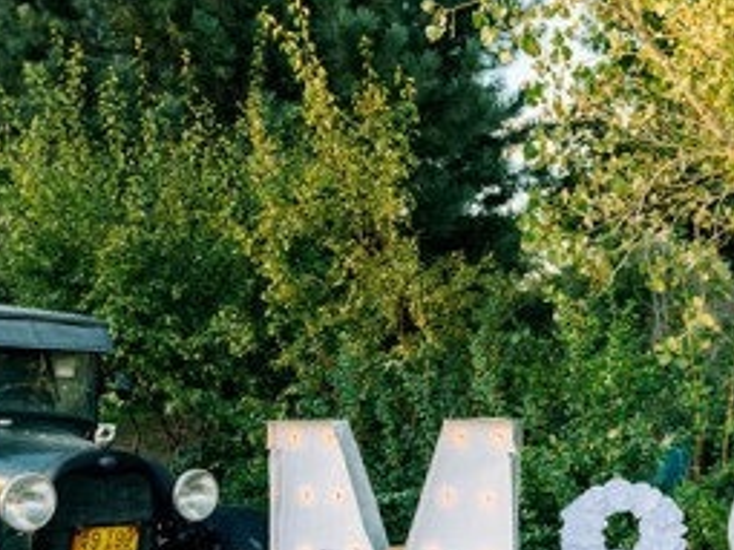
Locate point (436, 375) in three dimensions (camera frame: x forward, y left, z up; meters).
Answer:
(8.35, -0.46, -0.67)

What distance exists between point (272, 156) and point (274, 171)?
0.16m

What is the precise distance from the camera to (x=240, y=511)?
6.35 m

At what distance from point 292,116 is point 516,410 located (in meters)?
3.37

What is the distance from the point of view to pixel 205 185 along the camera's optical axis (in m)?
9.34

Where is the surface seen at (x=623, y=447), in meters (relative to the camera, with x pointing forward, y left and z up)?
(6.47, -1.33, -0.90)

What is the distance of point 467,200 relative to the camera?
11469 millimetres

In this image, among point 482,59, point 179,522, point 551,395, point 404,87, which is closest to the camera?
point 179,522

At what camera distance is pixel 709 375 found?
8236 millimetres

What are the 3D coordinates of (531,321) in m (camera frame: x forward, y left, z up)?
(11.24, -1.47, -0.41)

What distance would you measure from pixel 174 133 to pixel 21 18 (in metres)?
1.96

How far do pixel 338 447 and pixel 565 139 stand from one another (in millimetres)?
2797

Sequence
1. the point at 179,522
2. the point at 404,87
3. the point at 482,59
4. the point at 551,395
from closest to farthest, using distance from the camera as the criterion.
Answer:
1. the point at 179,522
2. the point at 551,395
3. the point at 404,87
4. the point at 482,59

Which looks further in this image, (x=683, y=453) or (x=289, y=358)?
(x=289, y=358)

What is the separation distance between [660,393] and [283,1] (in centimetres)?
533

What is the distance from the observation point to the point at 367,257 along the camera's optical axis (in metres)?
8.77

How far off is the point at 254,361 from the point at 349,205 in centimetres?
161

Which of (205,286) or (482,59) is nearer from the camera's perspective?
(205,286)

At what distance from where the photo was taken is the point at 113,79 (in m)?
10.0

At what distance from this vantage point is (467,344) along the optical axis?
902 centimetres

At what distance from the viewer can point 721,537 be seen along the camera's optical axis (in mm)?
5748

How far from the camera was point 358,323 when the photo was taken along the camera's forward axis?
8.76 metres

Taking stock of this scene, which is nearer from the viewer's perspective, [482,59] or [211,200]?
[211,200]
